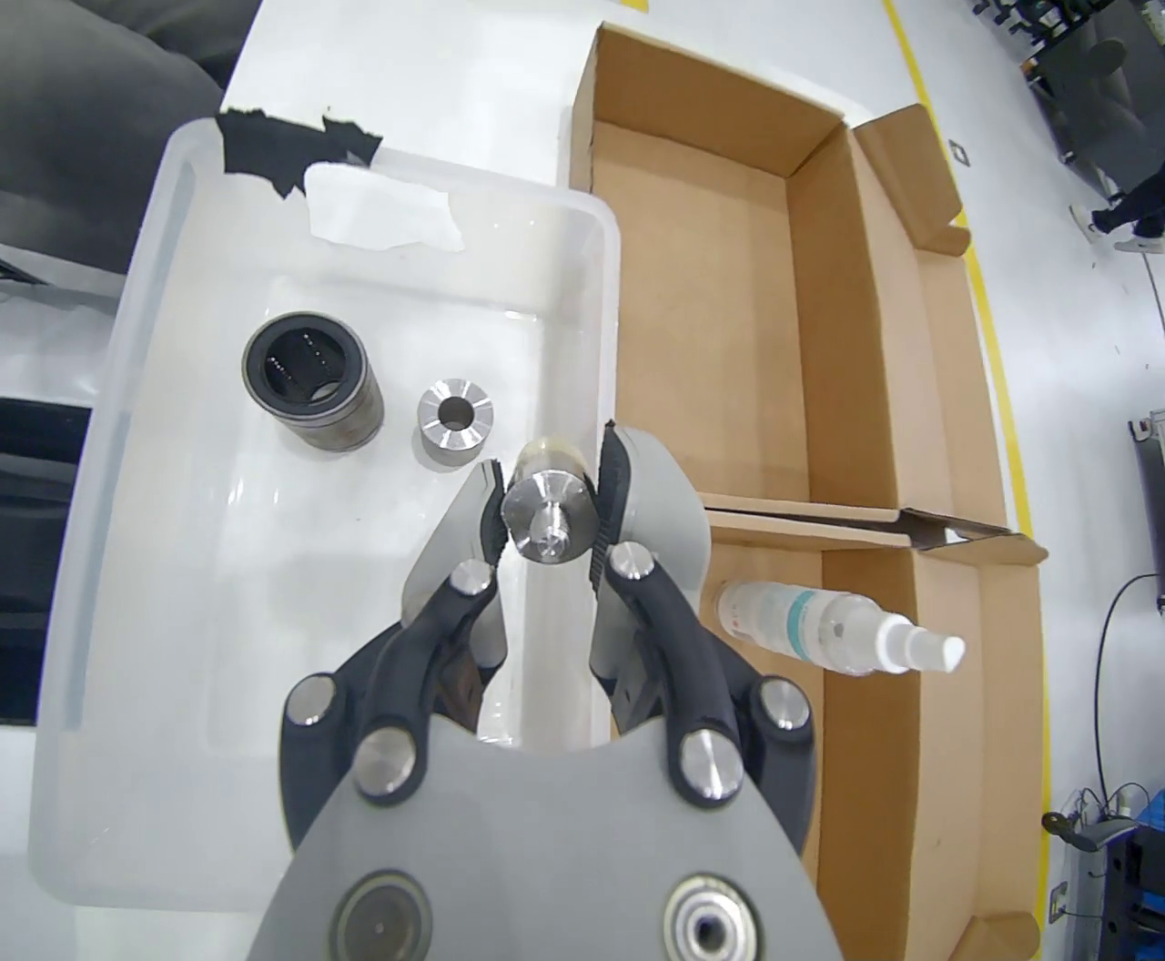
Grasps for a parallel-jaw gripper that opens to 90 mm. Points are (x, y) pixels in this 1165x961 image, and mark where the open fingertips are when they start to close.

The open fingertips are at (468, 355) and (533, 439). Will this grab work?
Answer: No

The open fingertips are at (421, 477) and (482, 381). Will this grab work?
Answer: Yes

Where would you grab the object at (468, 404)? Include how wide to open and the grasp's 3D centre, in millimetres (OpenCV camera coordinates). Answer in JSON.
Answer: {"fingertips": [[400, 421], [504, 436]], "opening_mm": 59, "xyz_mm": [-69, -19, 252]}

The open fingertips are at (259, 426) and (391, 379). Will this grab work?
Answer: Yes

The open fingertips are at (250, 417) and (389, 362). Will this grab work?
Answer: Yes

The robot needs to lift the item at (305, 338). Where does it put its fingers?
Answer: [[252, 428], [384, 349]]

